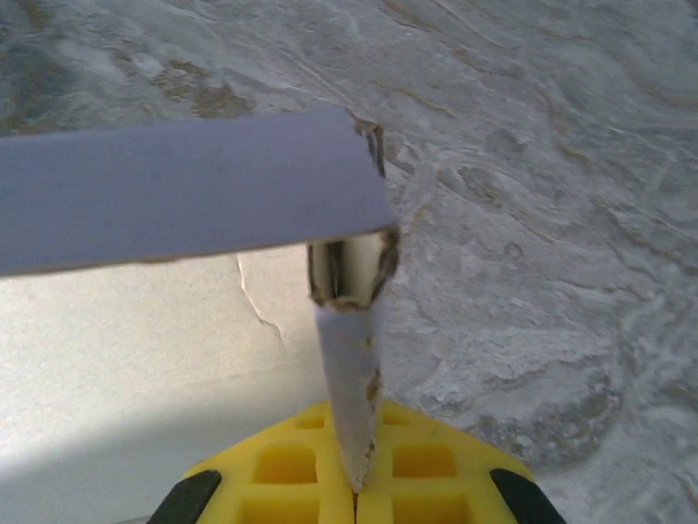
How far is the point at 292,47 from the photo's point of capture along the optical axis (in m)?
0.277

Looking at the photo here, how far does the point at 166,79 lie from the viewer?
0.844ft

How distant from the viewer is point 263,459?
70mm

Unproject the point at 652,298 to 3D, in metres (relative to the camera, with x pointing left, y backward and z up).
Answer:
(-0.236, -0.329, -0.028)

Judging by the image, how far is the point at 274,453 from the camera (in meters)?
0.071

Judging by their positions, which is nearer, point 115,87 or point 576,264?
point 115,87

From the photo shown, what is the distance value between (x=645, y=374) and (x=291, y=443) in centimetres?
34.7

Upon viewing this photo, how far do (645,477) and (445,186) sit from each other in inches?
10.41

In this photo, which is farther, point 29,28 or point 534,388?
point 534,388

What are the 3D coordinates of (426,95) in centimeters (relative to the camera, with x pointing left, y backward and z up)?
(-5.3, -29.6, 11.7)

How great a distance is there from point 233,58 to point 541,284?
10.22 inches

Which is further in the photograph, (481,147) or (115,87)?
(481,147)

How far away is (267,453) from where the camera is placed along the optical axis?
0.071 m

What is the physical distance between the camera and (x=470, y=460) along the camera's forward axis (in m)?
0.066

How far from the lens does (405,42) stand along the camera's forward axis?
29.5cm

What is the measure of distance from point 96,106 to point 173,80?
47 millimetres

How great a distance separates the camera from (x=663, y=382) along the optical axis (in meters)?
0.325
